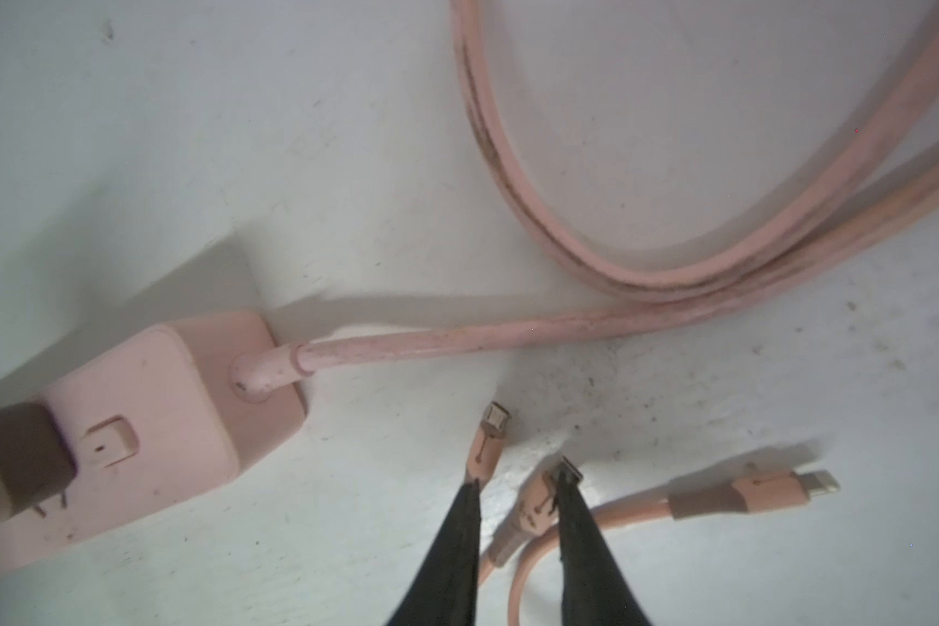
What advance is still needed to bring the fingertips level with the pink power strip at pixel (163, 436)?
about 0.4 in
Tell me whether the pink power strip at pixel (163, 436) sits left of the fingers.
yep
